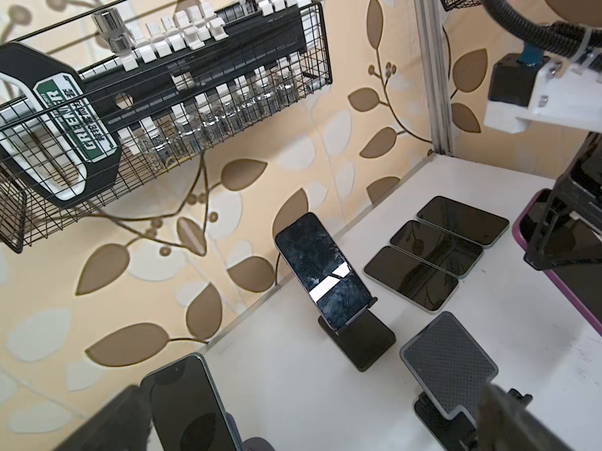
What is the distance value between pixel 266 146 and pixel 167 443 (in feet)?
1.346

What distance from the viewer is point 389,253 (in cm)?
58.1

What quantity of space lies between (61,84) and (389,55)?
0.571 metres

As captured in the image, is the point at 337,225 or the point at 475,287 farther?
the point at 337,225

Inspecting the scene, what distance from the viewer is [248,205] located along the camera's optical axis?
23.13 inches

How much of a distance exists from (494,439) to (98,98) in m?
0.353

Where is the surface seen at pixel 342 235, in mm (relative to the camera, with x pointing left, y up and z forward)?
(-91, -19, 708)

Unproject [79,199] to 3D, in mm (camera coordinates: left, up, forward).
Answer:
(214, 24, 328)

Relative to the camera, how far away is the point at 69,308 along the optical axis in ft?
1.593

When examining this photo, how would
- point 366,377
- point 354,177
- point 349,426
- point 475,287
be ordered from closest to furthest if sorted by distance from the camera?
point 349,426 → point 366,377 → point 475,287 → point 354,177

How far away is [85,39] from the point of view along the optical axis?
0.398 meters

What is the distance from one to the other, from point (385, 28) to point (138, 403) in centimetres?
70.3

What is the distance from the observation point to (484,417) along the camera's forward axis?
8.9 cm

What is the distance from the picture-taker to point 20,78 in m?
0.269

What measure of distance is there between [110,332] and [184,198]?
22.5 cm

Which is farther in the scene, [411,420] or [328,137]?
[328,137]

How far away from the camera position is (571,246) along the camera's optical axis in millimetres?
246

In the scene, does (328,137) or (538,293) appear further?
(328,137)

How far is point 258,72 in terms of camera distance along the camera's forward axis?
1.176 ft

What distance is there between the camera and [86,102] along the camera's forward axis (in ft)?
0.973

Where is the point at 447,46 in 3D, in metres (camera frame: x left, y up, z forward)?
(-0.312, 0.357, 0.677)

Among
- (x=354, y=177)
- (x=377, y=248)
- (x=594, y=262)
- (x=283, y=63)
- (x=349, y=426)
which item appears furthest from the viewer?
(x=354, y=177)

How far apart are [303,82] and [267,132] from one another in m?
0.186
